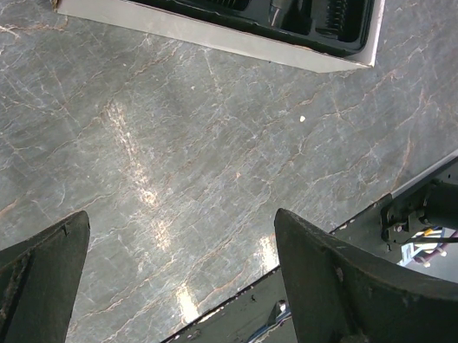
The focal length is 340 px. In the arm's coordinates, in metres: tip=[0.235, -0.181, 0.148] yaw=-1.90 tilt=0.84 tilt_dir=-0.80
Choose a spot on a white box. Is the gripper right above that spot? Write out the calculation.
White box: pixel (75, 1)
Spot straight below the gripper: (105, 175)
Offset right in the picture ≈ -0.024 m
Offset up in the picture ≈ 0.117 m
Picture right, in the arm's axes = (cos(yaw), sin(yaw)) = (cos(-1.90), sin(-1.90)) = (-0.323, -0.946)
Picture up, in the arm's axes = (-sin(yaw), cos(yaw)) = (0.946, -0.323)
Move = offset right * picture right + offset up * picture up = -0.024 * (-0.323, -0.946) + 0.117 * (0.946, -0.323) = (0.118, -0.015) m
New position = tip + move = (0.235, -0.181) + (0.118, -0.015) = (0.353, -0.196) m
Distance to move = sqrt(0.118^2 + (-0.015)^2) = 0.119 m
Lined up (within 0.02 m)? 0.119 >= 0.02, so no
